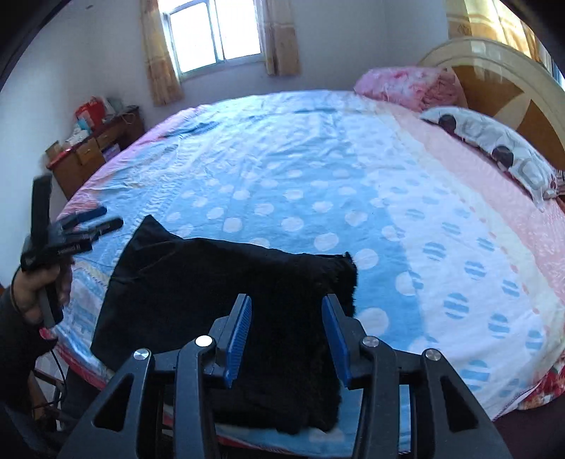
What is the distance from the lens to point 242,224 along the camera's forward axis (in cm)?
30.8

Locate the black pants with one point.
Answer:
(226, 293)

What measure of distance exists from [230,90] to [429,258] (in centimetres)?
234.0

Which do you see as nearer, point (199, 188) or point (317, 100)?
point (199, 188)

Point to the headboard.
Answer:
[512, 88]

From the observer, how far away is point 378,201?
298mm

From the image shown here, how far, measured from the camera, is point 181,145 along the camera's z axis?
62.2 centimetres

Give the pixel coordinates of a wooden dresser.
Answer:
(95, 148)

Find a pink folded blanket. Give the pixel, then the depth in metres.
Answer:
[406, 85], 0.716 metres

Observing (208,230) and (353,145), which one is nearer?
(208,230)

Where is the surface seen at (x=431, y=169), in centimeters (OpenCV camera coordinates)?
(31.2, -15.7, 36.7)

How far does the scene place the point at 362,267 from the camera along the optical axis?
22.0 centimetres

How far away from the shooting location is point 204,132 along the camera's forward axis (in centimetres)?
69.0

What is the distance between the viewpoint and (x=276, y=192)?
1.162ft

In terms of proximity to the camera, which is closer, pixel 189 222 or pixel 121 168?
pixel 189 222

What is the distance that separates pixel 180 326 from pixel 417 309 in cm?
21.2

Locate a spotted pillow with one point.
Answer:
[494, 148]

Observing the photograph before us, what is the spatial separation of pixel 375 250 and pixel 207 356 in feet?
0.686

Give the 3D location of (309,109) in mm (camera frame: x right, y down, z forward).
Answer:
(96, -521, 735)

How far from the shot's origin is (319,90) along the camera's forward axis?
1122 millimetres

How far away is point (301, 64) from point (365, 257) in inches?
86.15

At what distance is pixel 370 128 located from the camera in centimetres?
54.2

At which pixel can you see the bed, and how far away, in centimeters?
(318,177), 37.6 centimeters
